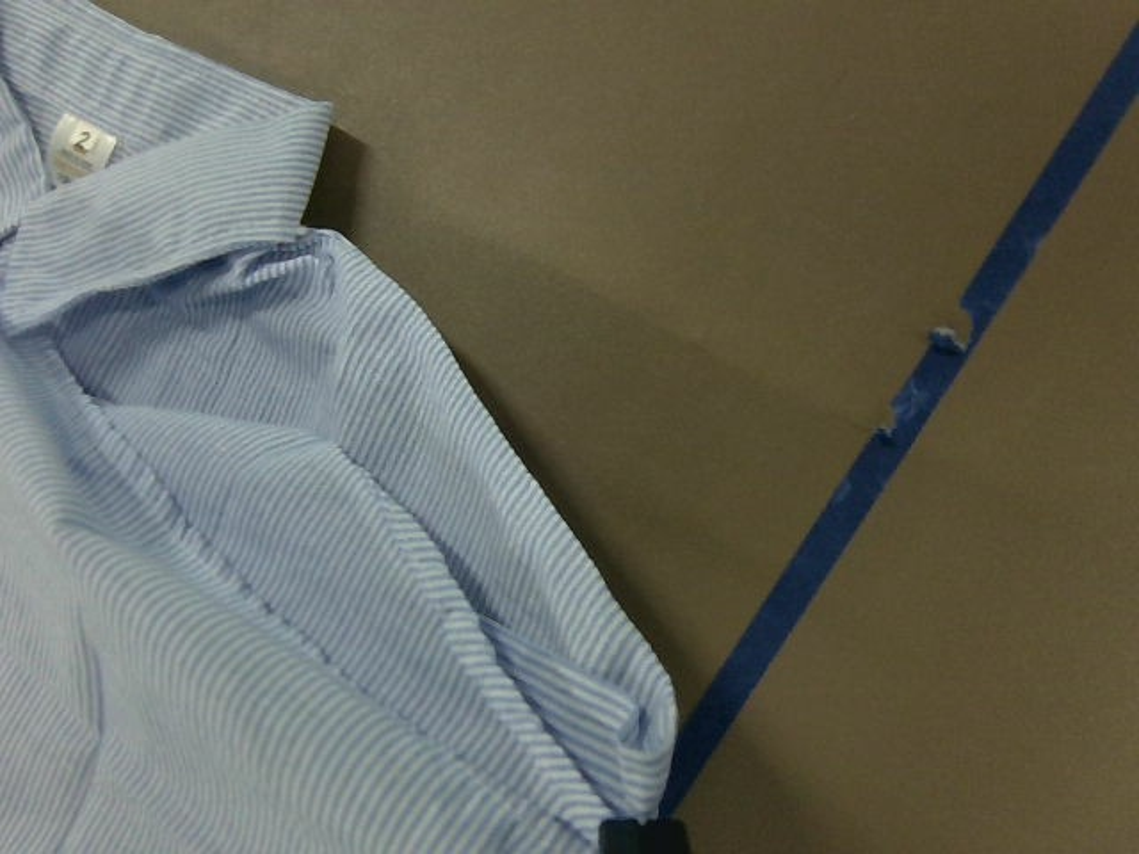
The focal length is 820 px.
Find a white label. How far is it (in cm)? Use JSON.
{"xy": [80, 150], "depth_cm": 26.2}
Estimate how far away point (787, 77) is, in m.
0.239
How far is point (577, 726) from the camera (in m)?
0.180
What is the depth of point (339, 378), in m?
0.226
